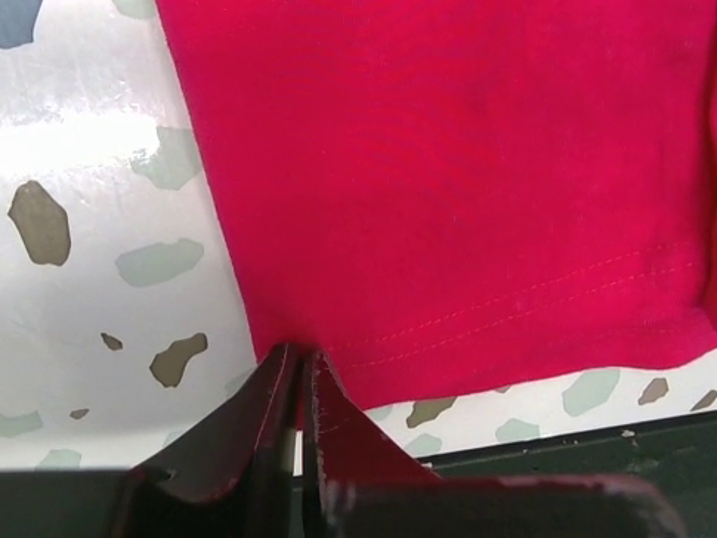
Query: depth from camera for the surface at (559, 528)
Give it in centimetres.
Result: ~3.3 cm
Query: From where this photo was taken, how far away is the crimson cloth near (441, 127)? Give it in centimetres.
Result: ~13.0 cm
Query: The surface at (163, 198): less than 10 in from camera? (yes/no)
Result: Yes
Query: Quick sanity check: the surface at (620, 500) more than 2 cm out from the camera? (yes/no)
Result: Yes
